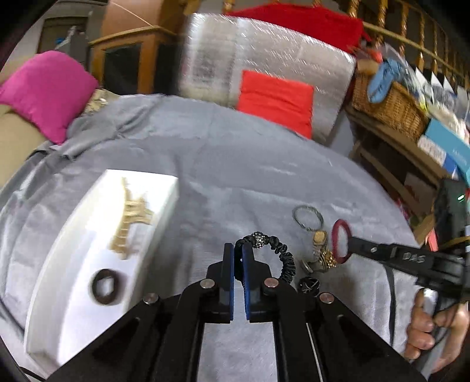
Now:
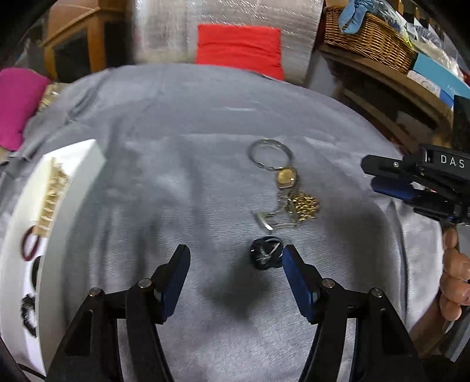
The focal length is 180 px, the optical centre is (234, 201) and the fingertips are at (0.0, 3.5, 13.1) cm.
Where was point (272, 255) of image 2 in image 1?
[312, 288]
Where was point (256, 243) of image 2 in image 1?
[302, 280]
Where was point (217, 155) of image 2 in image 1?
[270, 212]
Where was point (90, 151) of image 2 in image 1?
[173, 189]
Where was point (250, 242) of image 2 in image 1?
[297, 280]
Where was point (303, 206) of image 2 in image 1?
[329, 258]
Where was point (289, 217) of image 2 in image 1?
[321, 265]
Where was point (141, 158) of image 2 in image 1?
[208, 202]
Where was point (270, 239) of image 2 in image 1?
[310, 278]
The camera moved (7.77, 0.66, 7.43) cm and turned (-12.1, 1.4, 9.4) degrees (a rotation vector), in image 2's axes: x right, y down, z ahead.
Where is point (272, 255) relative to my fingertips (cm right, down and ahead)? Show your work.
Same point in image 1: (312, 288)
Lens distortion: too large to triangulate
Estimated depth ≈ 14.7 cm
Right of the camera ≈ 3.2 cm
Down from the camera ≈ 4.6 cm
Offset = (right, down, depth) - fingertips = (3.2, 4.6, 14.7) - (0.0, 3.5, 13.1) = (3.2, 1.1, 1.6) cm
Between the fingers? maybe
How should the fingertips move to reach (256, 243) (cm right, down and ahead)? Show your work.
Same point in image 1: (302, 280)
Lens distortion: too large to triangulate
Estimated depth ≈ 15.6 cm
Right of the camera = (x - centre x) × depth / focal length = (256 - 234) × 15.6 / 180 = 1.9 cm
Down from the camera = (y - centre y) × depth / focal length = (243 - 201) × 15.6 / 180 = 3.6 cm
Offset = (right, down, depth) - fingertips = (1.9, 3.6, 15.6) - (0.0, 3.5, 13.1) = (1.9, 0.1, 2.5) cm
Between the fingers? no
